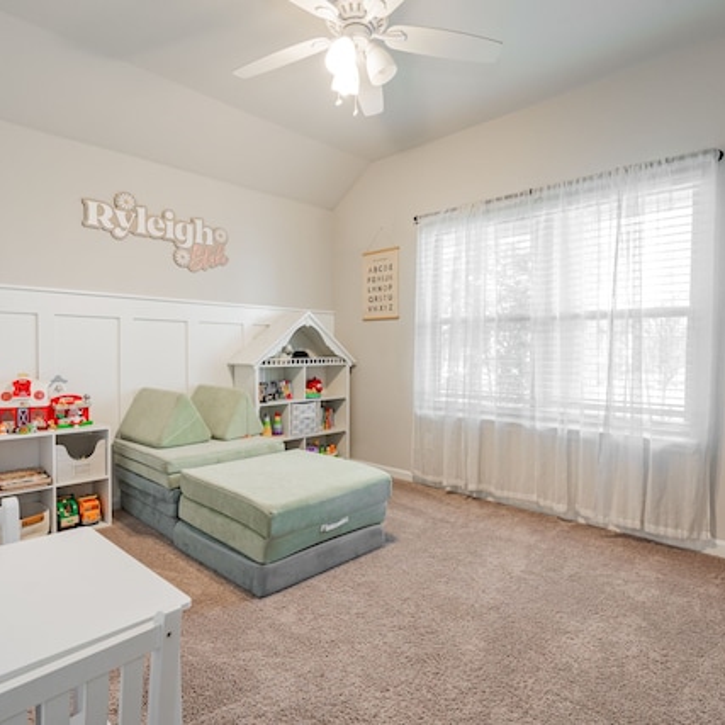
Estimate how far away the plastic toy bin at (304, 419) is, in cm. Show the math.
Endpoints: (304, 401), (304, 435)
True size ≈ 29.4 cm
Apparent size = 435 − 401 = 34 px
Focal length ≈ 480 px
Distance from the camera = focal length × true size ÷ apparent size = 480 × 29.4 ÷ 34 = 415.1 cm
